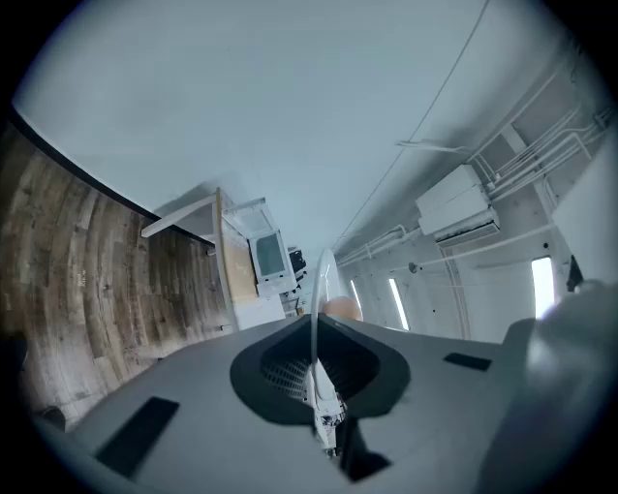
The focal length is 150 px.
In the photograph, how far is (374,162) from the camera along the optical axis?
1044 mm

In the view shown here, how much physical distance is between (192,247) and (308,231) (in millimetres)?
1597

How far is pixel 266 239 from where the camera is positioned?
102.5 cm

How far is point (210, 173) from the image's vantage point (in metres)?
0.725

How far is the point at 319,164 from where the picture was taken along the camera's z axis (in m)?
0.943

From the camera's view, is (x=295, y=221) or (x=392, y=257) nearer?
(x=295, y=221)

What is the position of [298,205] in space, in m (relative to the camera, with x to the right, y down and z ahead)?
(-0.103, -0.416, 1.435)

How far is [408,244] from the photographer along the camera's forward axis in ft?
9.880

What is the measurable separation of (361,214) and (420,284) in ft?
7.596

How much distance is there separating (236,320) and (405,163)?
174.9cm

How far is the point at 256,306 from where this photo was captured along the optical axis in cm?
83.4

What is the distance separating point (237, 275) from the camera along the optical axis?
0.715 meters

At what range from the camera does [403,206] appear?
2.291 metres

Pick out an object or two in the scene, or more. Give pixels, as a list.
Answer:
- plate [319,290]
- egg [340,309]

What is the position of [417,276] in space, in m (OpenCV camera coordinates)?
(2.515, 0.697, 2.907)

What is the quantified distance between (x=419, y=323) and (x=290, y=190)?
165.80 inches

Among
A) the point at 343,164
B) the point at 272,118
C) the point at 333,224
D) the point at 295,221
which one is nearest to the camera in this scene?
the point at 272,118

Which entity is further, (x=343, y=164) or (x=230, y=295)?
(x=343, y=164)
